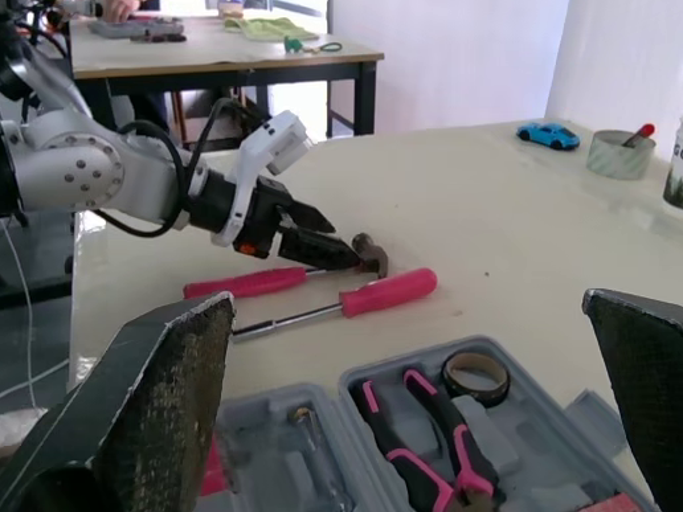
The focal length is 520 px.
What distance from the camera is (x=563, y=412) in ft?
0.968

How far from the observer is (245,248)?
41.7 cm

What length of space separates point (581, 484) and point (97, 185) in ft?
1.134

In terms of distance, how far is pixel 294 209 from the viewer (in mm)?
423

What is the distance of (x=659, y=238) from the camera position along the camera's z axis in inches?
21.34

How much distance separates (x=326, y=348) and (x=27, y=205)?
21.8 cm

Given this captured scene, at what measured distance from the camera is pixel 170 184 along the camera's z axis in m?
0.380

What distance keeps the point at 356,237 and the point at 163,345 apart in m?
0.411

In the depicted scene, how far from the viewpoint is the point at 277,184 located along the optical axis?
41.8 cm

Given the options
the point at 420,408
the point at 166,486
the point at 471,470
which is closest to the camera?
the point at 166,486

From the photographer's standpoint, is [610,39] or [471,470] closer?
[471,470]

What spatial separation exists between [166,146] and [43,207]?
92mm

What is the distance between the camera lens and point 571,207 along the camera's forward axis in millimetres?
606

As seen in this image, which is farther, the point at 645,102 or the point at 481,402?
the point at 645,102

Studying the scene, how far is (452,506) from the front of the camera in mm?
248

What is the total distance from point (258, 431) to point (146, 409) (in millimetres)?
250

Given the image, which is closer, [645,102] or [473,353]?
[473,353]

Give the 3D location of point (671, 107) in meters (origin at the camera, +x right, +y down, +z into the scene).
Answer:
(0.458, -0.206, 0.701)

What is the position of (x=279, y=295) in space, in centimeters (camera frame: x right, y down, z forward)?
(-5.1, 3.3, 43.1)

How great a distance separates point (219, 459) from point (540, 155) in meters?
0.652

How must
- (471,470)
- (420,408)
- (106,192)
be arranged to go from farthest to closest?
1. (106,192)
2. (420,408)
3. (471,470)

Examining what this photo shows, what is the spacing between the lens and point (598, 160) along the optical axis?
26.93 inches

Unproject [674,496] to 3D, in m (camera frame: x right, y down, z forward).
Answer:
(0.048, 0.035, 0.071)
